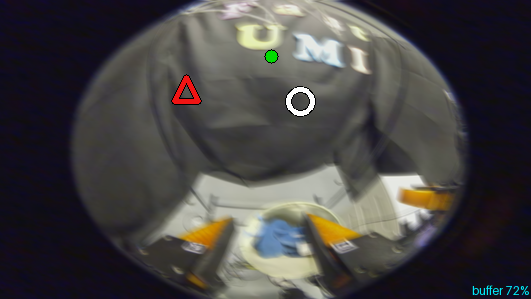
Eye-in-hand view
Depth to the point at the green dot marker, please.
29.5 cm
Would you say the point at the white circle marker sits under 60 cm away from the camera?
Yes
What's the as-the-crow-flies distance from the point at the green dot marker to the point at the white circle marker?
19.0 cm
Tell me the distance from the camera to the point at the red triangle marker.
35.1 cm
